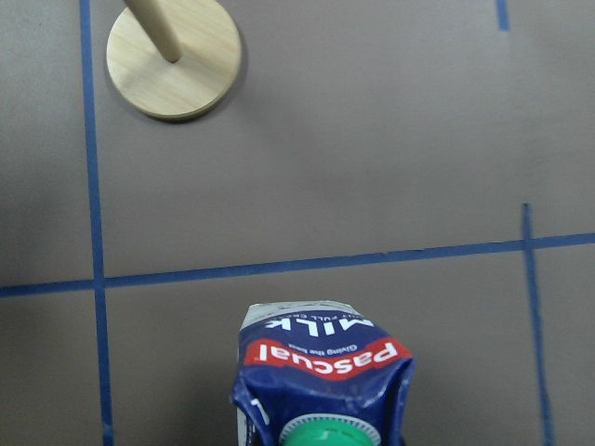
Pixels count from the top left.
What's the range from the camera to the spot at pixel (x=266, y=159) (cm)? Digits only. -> 41.3
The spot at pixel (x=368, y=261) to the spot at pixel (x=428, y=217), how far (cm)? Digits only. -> 7.0
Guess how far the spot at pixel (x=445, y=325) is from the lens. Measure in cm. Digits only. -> 40.2
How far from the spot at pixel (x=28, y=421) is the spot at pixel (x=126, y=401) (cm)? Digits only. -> 9.4
